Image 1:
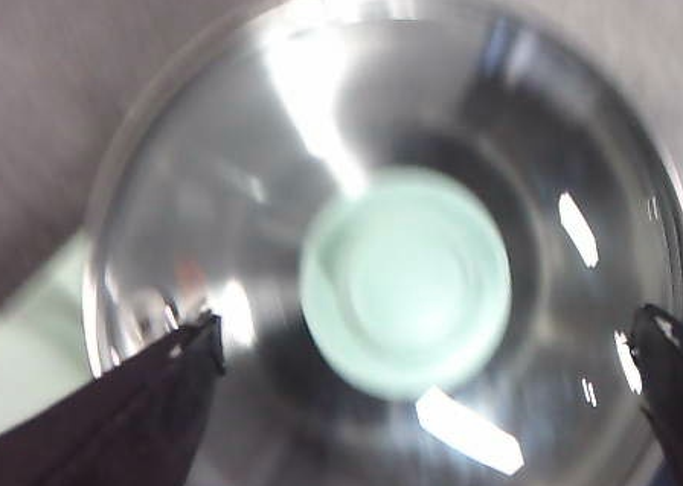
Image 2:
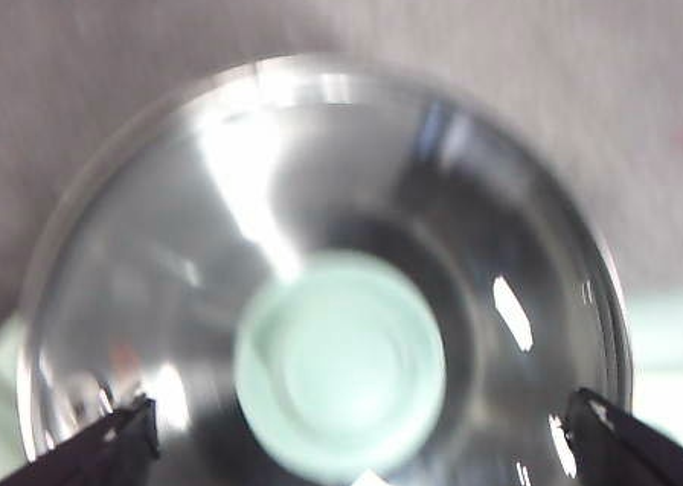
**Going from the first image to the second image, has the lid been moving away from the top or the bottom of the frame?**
the top

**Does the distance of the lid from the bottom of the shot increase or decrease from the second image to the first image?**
increase

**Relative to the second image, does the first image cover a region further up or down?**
down

